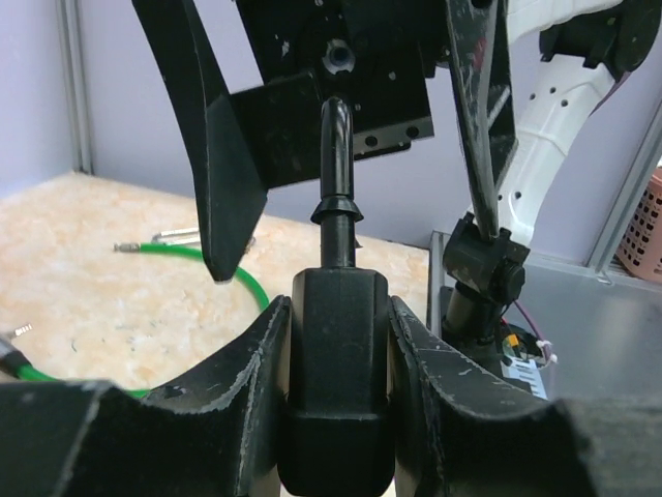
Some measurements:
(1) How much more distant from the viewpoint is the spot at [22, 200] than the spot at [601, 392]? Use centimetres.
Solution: 23.7 cm.
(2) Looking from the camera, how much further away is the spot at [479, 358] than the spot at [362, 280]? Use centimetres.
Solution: 41.2 cm.
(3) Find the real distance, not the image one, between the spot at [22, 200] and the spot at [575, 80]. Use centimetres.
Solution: 81.8 cm.
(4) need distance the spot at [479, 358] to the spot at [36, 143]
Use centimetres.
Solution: 83.2 cm.
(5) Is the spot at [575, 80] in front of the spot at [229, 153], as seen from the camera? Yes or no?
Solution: No.
